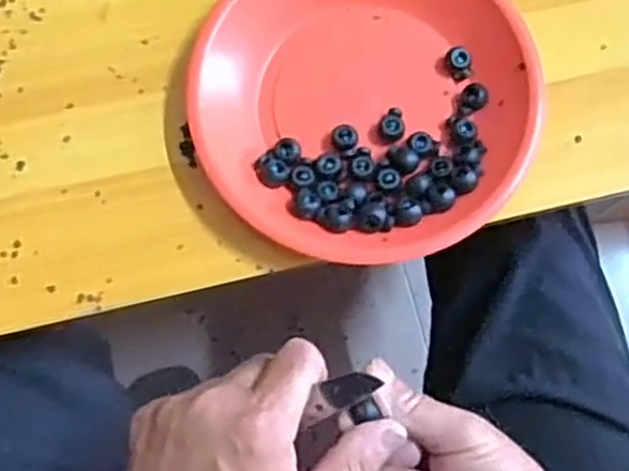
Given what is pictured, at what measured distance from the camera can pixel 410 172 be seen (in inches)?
16.89

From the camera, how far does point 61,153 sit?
452 millimetres

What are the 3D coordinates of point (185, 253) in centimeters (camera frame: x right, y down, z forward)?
(-7.2, 1.0, 43.6)

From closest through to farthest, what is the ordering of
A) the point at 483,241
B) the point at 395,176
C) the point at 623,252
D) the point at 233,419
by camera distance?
the point at 233,419
the point at 395,176
the point at 483,241
the point at 623,252

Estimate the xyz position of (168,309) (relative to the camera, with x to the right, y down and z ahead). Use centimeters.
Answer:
(-16.8, 8.6, 90.7)

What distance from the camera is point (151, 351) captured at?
2.963 feet

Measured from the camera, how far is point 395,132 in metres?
0.44

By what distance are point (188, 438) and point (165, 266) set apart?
0.384 ft

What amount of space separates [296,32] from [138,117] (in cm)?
10.6

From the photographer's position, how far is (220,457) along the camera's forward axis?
1.116ft

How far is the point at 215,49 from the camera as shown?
1.429 ft

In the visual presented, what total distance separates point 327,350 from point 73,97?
517 millimetres

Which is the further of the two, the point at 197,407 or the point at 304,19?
the point at 304,19

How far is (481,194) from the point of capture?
16.26 inches

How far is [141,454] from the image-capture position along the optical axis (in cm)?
35.8

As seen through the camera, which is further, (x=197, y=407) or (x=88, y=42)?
(x=88, y=42)

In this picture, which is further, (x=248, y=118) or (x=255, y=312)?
(x=255, y=312)

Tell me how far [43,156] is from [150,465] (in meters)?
0.20

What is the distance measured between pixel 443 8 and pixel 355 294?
0.51 metres

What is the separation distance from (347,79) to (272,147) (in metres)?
0.06

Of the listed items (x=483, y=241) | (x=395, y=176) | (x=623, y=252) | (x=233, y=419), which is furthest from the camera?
(x=623, y=252)

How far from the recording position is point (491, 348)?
1.665 feet

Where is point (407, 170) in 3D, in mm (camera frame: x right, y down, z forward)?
(53, -37, 428)
